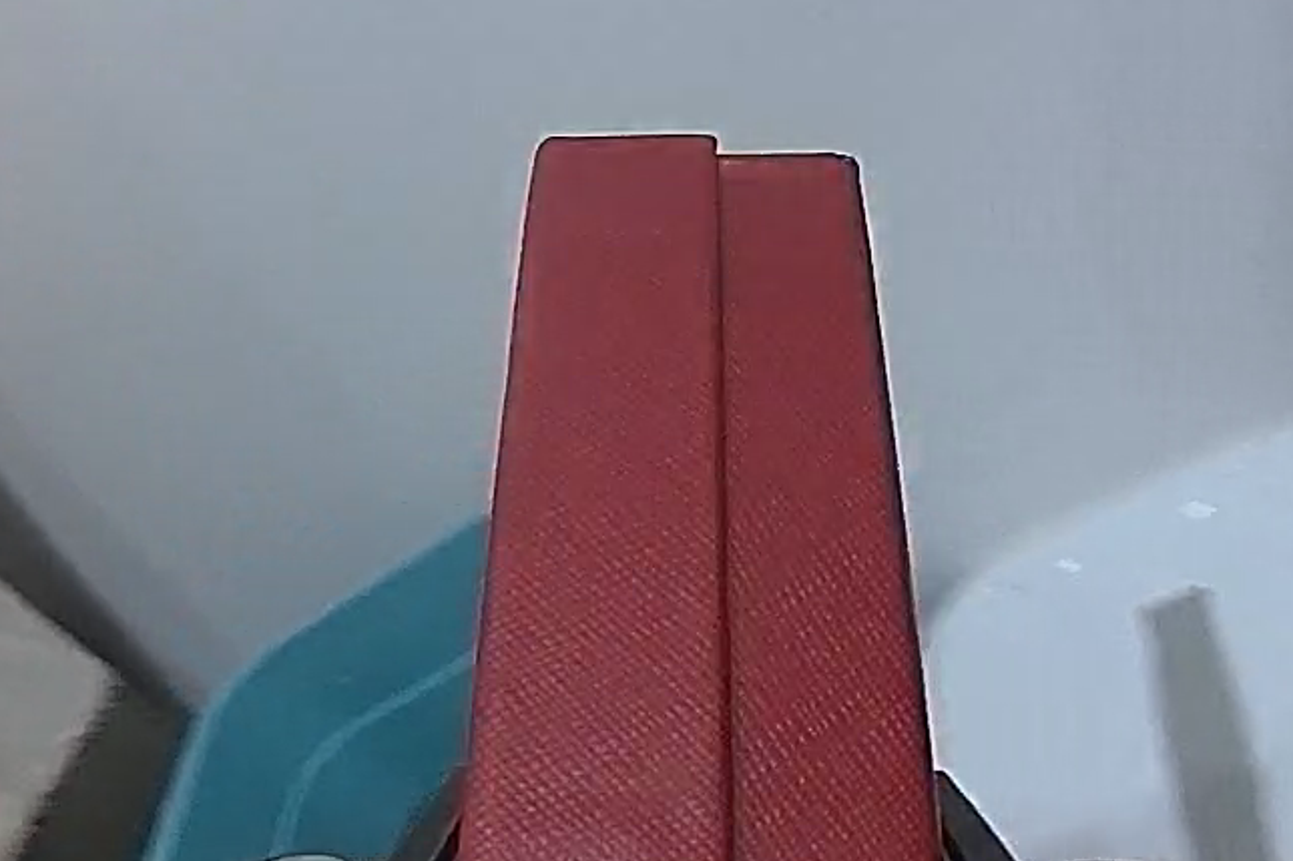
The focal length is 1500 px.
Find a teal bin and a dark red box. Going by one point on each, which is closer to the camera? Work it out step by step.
Teal bin: pixel (308, 759), depth ≈ 52.9 cm
Dark red box: pixel (701, 615), depth ≈ 12.7 cm
Compare the depths: 12.7 < 52.9
Answer: dark red box
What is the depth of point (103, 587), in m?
0.61
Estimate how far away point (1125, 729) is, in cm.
45.5
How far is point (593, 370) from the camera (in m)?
0.14
